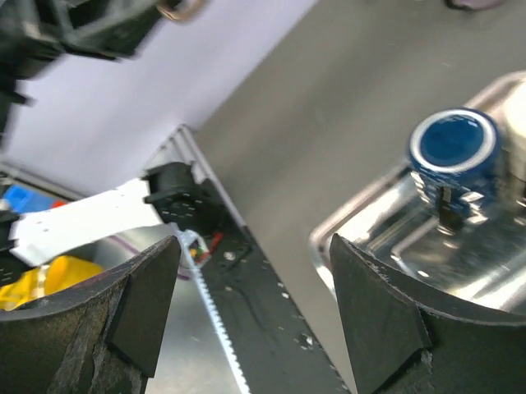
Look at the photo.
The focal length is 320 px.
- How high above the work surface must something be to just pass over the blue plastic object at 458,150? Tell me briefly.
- Its top is 8.6 cm up.
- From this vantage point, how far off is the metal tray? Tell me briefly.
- Somewhere near 33.3 cm.
